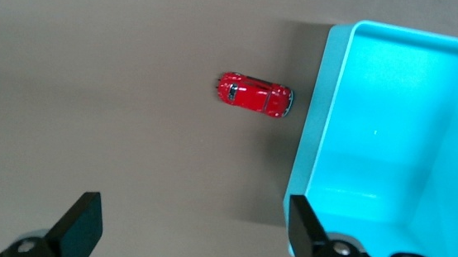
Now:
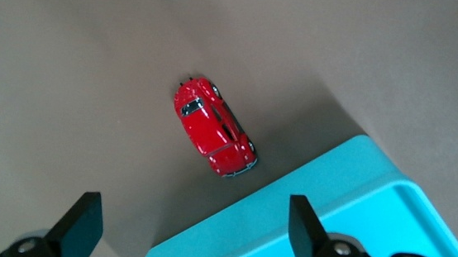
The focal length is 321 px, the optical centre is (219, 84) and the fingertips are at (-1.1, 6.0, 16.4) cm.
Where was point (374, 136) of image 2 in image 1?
[340, 21]
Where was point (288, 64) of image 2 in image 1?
[262, 26]
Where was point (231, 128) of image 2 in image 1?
[263, 84]
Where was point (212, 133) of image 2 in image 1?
[256, 95]
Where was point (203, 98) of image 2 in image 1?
[235, 82]
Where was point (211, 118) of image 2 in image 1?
[248, 88]
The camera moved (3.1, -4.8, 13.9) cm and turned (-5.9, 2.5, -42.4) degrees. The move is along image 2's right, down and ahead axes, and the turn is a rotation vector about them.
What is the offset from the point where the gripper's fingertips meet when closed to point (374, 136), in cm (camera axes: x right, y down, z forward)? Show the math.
Same point in image 1: (340, 21)
Lens distortion: small
With the camera's turn undone = (340, 21) rotated by (5.9, -2.5, 42.4) degrees = (349, 84)
Disparity in y = 84 − 136 = -52 px
Pixels from centre = 84 − 84 = 0 px
Depth = (focal length × move down − pixels from centre × move ahead) ÷ disparity = (321 × (-4.8) − 0 × 13.9) ÷ (-52) = (-1540.8 − 0) ÷ (-52) = -1540.8 ÷ (-52) = 29.6 cm
Right of the camera ≈ 14.5 cm
Down from the camera ≈ 4.8 cm
From the fingertips = (right, down, depth) − fingertips = (14.5, 4.8, 29.6) − (-1.1, 6.0, 16.4) = (15.6, -1.2, 13.2) cm
Between the fingers? no
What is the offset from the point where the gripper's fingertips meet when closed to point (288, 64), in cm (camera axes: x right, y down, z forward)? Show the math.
Same point in image 1: (262, 26)
Lens distortion: small
With the camera's turn undone = (262, 26) rotated by (5.9, -2.5, 42.4) degrees = (290, 35)
Disparity in y = 35 − 64 = -29 px
Pixels from centre = 35 − 84 = -49 px
Depth = (focal length × move down − pixels from centre × move ahead) ÷ disparity = (321 × (-4.8) − (-49) × 13.9) ÷ (-29) = (-1540.8 − (-681.1)) ÷ (-29) = -859.7 ÷ (-29) = 29.6 cm
Right of the camera = (x − centre x) × depth ÷ focal length = (288 − 219) × 29.6 ÷ 321 = 6.4 cm
Down from the camera = (y − centre y) × depth ÷ focal length = (64 − 84) × 29.6 ÷ 321 = -1.8 cm
From the fingertips = (right, down, depth) − fingertips = (6.4, -1.8, 29.6) − (-1.1, 6.0, 16.4) = (7.5, -7.8, 13.2) cm
Between the fingers? no
